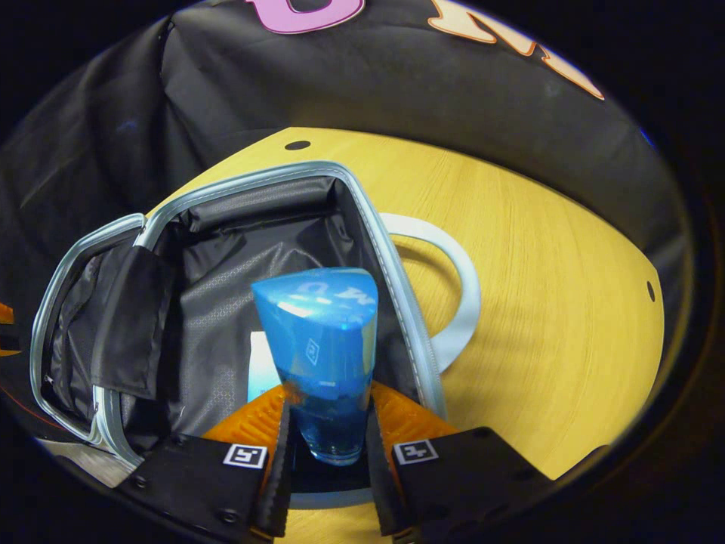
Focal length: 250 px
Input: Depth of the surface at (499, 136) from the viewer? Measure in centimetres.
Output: Around 35.4 centimetres.
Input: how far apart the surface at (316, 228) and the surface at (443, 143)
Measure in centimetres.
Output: Around 39.1 centimetres.
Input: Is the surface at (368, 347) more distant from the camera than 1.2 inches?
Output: Yep.
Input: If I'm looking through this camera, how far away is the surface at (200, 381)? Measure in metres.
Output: Around 0.149 metres.
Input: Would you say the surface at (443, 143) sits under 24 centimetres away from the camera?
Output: Nope.
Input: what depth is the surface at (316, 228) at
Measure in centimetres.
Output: Around 25.0 centimetres.
